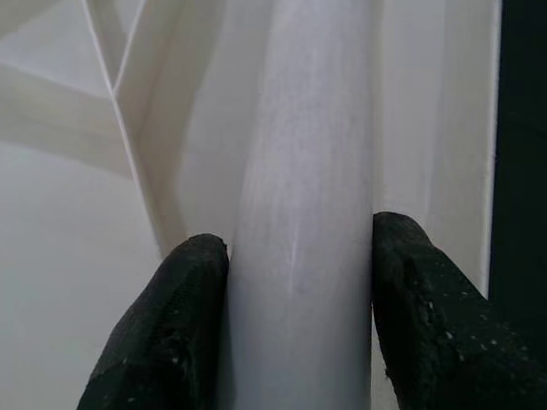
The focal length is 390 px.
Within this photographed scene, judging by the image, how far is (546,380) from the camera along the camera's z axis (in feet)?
0.181

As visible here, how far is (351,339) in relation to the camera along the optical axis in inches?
3.01

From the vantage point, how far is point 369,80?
9.9 centimetres

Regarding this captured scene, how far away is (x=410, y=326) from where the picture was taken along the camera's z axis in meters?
0.066

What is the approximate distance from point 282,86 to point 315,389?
0.216ft

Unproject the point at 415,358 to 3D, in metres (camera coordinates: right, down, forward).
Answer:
(0.023, 0.025, 0.064)

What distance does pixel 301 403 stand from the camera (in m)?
0.070

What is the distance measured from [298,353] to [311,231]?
23 mm

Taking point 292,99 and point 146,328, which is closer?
point 146,328

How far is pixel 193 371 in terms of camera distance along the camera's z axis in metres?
0.064

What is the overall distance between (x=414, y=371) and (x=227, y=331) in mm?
35

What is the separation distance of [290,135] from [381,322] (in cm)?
4.4

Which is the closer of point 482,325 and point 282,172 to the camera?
point 482,325

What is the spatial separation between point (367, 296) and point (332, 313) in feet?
0.034

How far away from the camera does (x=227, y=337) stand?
0.255ft

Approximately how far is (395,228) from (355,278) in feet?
0.049

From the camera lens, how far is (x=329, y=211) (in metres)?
0.080

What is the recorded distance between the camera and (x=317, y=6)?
0.097m

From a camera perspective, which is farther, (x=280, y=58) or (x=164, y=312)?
(x=280, y=58)

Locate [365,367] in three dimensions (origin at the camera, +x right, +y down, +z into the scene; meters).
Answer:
(0.018, 0.033, 0.079)

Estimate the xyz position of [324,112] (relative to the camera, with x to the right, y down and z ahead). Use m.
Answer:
(0.012, -0.021, 0.088)
